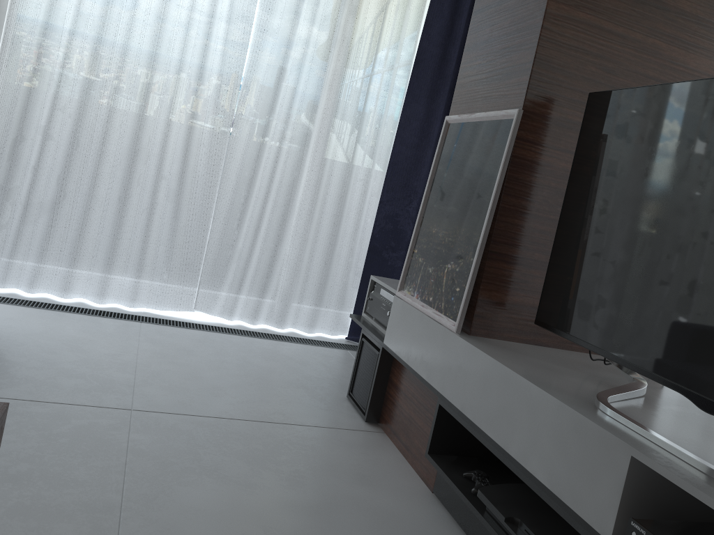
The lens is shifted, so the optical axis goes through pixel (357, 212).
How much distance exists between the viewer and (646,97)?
1.59 metres

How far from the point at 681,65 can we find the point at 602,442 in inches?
53.5

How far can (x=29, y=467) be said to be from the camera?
1547mm

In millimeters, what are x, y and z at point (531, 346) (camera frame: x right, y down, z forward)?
(546, 419, 1926)

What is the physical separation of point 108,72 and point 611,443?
2.79 m

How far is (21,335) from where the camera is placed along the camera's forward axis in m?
2.46

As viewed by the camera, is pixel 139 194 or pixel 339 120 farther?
pixel 339 120

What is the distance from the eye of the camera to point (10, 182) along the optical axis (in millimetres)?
2934

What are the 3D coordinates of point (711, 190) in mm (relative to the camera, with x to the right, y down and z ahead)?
(777, -48, 1350)

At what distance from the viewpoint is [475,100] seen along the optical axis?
7.04 ft

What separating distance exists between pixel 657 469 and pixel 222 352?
2087mm

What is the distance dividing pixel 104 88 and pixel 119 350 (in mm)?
1321

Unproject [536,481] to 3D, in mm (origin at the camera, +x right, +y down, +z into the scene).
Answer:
(404, 605, 1386)

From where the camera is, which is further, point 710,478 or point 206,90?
point 206,90

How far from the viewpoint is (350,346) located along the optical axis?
11.3ft

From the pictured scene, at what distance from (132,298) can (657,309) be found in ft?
8.36

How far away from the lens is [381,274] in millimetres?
3571

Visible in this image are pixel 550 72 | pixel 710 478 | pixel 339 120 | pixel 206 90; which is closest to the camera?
pixel 710 478

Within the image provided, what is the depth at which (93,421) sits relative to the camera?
1869mm

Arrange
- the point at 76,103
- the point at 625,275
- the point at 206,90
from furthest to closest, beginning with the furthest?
the point at 206,90, the point at 76,103, the point at 625,275

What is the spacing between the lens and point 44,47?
290cm

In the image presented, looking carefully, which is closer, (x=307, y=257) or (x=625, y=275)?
(x=625, y=275)

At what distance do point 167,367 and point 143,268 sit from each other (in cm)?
85
